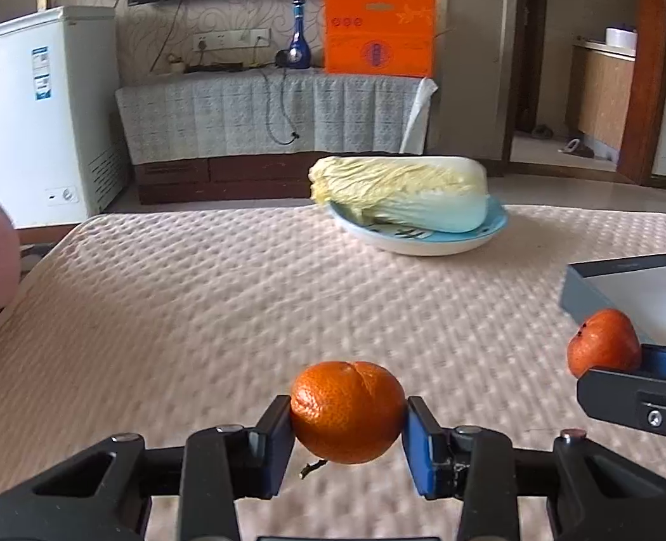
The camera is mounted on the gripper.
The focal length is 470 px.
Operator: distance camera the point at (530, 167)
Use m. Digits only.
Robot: 2.42
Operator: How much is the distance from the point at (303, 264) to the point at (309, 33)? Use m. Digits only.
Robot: 1.77
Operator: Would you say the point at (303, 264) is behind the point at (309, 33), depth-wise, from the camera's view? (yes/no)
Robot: no
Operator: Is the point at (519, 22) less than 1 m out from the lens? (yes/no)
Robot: no
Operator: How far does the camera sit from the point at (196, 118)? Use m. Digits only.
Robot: 1.73
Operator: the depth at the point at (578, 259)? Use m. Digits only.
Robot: 0.49
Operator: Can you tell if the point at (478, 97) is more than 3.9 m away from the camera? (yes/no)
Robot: no
